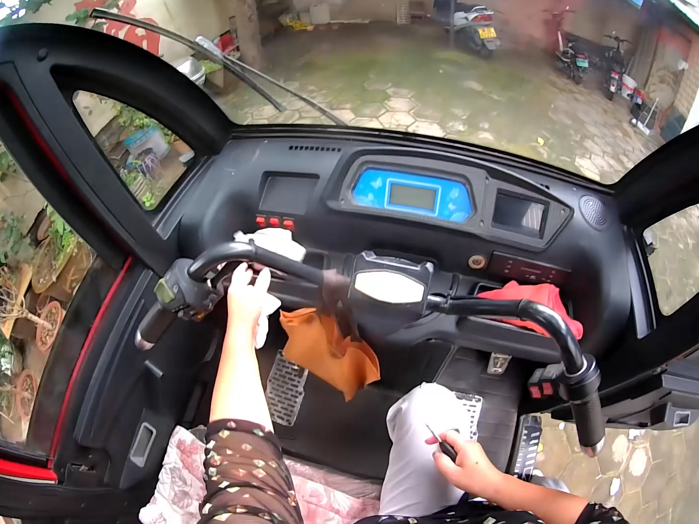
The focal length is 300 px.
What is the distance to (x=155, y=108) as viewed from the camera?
449 mm

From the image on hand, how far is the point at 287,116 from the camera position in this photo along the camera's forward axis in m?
2.370

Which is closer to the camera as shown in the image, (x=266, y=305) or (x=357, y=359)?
(x=266, y=305)

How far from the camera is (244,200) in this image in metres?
0.591

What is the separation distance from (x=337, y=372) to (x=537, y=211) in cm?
49.6

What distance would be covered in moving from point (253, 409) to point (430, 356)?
0.430m

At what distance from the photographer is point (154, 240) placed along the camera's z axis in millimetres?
504

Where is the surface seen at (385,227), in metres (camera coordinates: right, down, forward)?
(0.069, -0.066, 0.569)

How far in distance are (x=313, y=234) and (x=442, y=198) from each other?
263 mm

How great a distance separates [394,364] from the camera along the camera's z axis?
710 millimetres

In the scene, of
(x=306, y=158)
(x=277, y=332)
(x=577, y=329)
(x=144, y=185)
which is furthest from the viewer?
(x=144, y=185)

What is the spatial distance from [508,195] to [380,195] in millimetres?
239

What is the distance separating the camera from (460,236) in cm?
52.1

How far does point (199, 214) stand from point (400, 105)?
7.142 feet

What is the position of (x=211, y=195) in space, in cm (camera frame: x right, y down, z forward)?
(-29.2, -14.5, 58.1)

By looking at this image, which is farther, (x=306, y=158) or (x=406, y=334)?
(x=306, y=158)

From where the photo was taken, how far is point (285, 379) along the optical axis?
88.3 cm

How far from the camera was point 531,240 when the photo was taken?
478mm

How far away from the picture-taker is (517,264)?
49.8 centimetres

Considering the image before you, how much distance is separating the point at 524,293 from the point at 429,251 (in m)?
0.205

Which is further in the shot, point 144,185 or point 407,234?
point 144,185

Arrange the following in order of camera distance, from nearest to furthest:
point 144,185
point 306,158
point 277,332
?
point 306,158, point 277,332, point 144,185

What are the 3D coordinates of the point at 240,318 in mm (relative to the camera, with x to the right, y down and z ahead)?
(-152, 79, 395)
